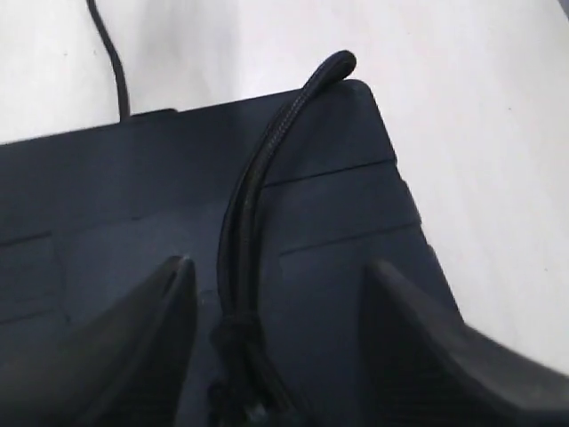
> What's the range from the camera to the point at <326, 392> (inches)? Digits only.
7.5
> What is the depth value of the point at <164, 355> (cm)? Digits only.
9.2
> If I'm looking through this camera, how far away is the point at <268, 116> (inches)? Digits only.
9.6
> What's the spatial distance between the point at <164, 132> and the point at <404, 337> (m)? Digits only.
0.189
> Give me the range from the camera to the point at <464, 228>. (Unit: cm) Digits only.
28.7
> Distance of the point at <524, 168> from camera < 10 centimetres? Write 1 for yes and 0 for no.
0
